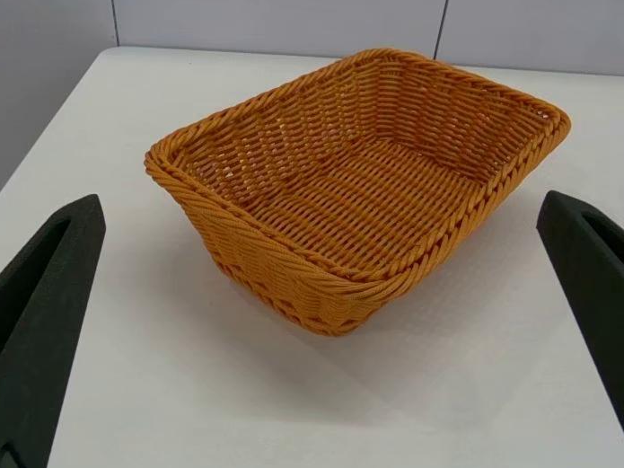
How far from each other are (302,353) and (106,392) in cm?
11.8

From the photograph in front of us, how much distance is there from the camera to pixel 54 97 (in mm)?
754

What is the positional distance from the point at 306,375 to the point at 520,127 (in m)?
0.266

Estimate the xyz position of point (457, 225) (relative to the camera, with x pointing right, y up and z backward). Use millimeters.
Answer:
(84, 5, -339)

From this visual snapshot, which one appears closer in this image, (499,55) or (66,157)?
(66,157)

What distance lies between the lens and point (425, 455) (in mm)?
315

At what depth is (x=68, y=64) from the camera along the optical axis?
0.724 meters

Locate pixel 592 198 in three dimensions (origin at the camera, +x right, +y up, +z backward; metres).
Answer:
(0.249, 0.032, -0.525)

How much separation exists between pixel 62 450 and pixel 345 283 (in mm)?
172

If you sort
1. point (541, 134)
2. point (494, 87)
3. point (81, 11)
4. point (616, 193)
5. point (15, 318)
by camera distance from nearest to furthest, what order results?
point (15, 318) < point (541, 134) < point (494, 87) < point (616, 193) < point (81, 11)

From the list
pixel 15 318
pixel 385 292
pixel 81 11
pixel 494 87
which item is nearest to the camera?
pixel 15 318

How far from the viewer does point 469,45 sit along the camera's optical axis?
713 mm

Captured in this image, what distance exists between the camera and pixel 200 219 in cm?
35.6

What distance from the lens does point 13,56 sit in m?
0.718

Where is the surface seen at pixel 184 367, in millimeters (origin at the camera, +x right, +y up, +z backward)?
(-77, -80, -344)

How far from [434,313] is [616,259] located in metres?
0.304

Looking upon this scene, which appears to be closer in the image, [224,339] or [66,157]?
[224,339]

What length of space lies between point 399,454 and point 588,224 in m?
0.237

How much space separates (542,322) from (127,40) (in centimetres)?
57.4

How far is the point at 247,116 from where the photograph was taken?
1.378ft

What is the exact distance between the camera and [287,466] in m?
0.302

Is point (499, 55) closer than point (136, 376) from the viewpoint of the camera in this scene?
No

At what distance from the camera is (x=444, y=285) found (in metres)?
0.421
